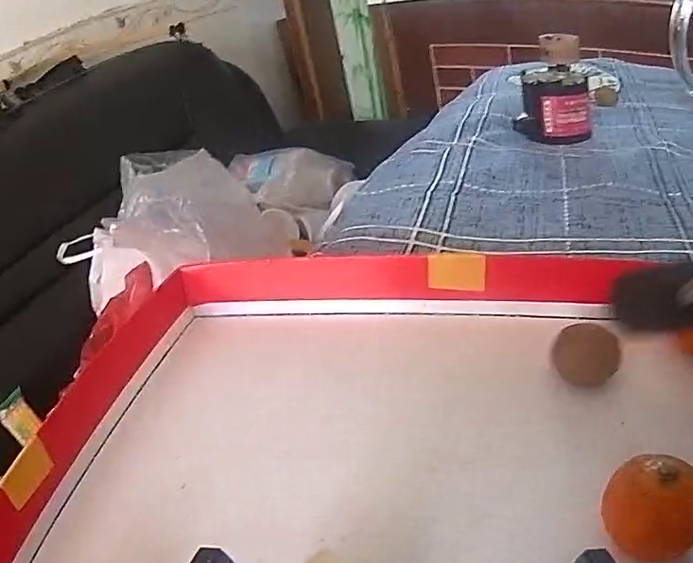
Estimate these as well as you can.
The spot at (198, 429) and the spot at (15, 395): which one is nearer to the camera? the spot at (198, 429)
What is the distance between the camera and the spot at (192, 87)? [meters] 1.182 metres
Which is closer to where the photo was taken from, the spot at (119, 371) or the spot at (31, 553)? the spot at (31, 553)
